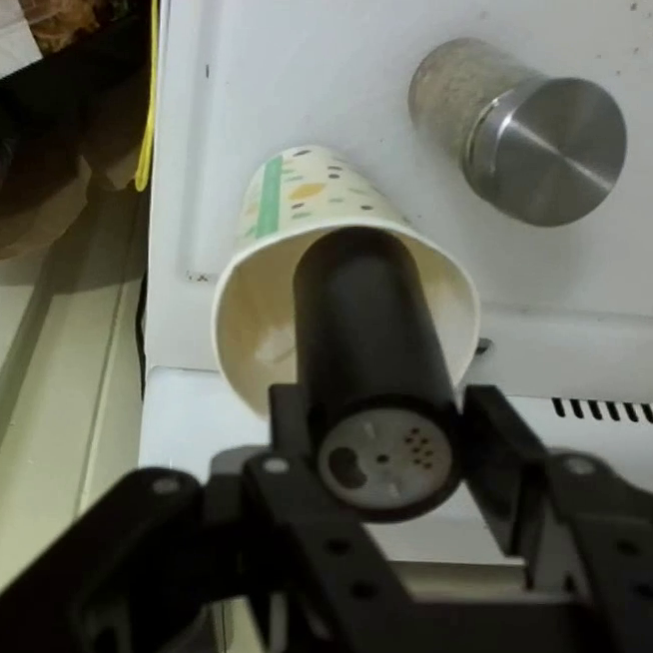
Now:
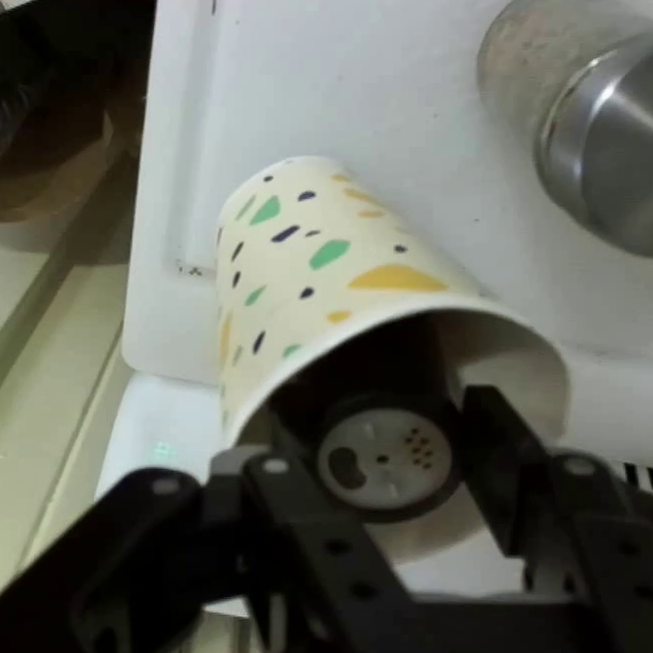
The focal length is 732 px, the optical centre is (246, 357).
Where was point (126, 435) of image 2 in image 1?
[155, 426]
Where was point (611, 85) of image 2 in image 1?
[508, 116]
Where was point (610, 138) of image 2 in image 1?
[511, 150]
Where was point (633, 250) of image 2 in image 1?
[535, 222]
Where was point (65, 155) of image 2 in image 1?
[45, 195]
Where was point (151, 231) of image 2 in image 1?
[165, 249]
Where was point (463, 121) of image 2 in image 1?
[402, 142]
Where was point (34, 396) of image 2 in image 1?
[46, 410]
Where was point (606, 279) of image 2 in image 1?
[520, 252]
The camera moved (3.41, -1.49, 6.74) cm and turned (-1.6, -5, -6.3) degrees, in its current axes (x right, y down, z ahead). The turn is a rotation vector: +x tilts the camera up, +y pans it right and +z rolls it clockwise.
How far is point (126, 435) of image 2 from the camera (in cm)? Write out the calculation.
In image 1: (155, 426)
Lens distortion: small
With the camera's turn undone = (155, 426) rotated by (1.6, 5, 6.3) degrees = (214, 398)
Disparity in x = 214 - 126 = 88 px
Pixels from centre = 214 - 246 = -32 px
Depth = (focal length * move right - pixels from centre * move ahead) / disparity = (732 * 3.41 - (-32) * 6.74) / 88 = (2496.12 - (-215.68)) / 88 = 2711.8 / 88 = 30.8 cm
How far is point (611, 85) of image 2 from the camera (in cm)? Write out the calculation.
In image 1: (508, 116)
Lens distortion: small
With the camera's turn undone = (508, 116) rotated by (1.6, 5, 6.3) degrees = (613, 119)
Disparity in y = 119 - 85 = 34 px
Pixels from centre = 119 - 357 = -238 px
Depth = (focal length * move down - pixels from centre * move ahead) / disparity = (732 * (-1.49) - (-238) * 6.74) / 34 = (-1090.68 - (-1604.12)) / 34 = 513.44 / 34 = 15.1 cm
